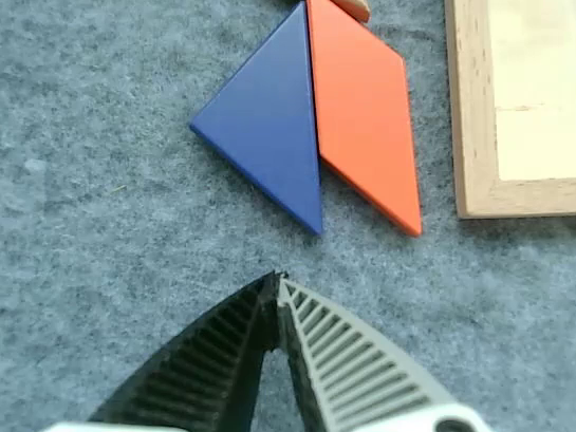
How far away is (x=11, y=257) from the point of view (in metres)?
0.138

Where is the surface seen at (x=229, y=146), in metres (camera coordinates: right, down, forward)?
(-0.015, -0.019, 0.127)

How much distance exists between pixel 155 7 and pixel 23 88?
4.5 cm

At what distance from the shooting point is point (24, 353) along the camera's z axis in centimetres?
13.6

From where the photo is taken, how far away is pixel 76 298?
13.6 cm

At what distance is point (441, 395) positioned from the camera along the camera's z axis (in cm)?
8.0

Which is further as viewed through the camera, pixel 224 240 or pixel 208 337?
pixel 224 240

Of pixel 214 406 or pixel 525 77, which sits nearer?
pixel 214 406

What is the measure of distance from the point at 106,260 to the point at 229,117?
0.053m

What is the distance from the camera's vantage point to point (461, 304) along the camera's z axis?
129mm

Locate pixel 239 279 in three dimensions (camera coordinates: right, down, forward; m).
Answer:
(-0.014, 0.018, 0.134)

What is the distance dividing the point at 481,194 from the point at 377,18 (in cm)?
5.9

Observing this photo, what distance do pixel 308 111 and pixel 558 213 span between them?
0.072m

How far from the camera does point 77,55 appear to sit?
5.59 inches

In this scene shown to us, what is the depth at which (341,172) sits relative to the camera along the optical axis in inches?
4.95

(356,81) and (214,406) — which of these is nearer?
(214,406)

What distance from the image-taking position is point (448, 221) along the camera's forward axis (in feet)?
0.431

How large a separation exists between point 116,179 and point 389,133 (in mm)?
78

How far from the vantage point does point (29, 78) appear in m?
0.142

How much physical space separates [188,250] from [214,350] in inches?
1.70

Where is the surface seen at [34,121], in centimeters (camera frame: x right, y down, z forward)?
(-7.3, -2.7, 14.1)
